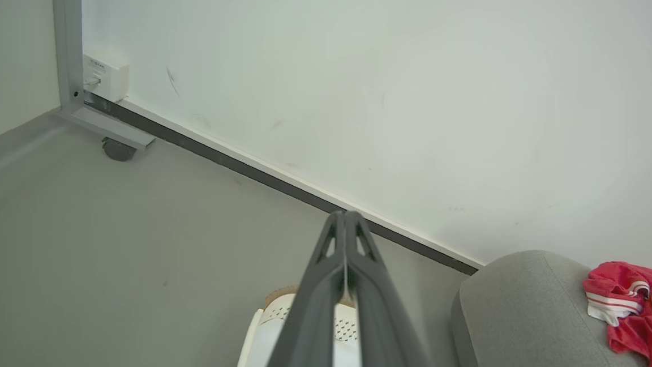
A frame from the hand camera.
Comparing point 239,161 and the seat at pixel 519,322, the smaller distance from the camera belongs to the seat at pixel 519,322.
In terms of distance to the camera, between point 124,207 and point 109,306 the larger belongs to point 124,207.
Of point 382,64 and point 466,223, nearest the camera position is point 382,64.
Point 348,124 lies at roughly 688 mm from the camera.
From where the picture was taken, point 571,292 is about 472 mm away.
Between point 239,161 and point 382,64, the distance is 445 mm.
